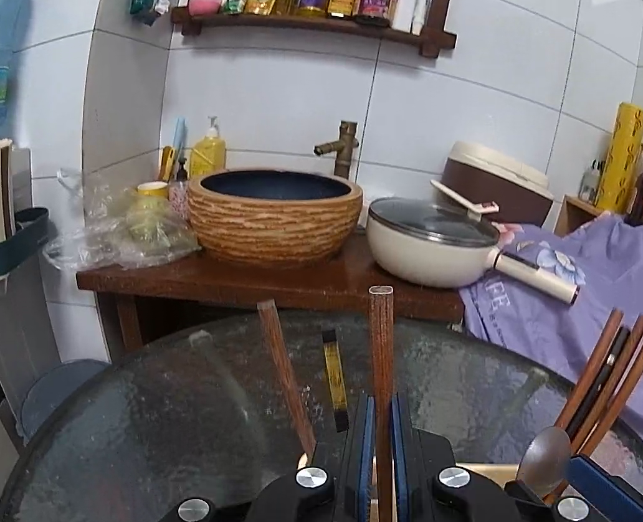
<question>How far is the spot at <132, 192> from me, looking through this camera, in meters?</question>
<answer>It's roughly 0.764 m from the lens.</answer>
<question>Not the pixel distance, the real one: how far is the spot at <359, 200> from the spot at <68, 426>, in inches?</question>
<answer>My estimate is 25.9 in.</answer>
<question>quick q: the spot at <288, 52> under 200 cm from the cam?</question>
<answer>Yes.</answer>
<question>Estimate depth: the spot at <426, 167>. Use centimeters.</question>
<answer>106.8 cm or so.</answer>
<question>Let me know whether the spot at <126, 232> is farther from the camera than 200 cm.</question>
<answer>No.</answer>
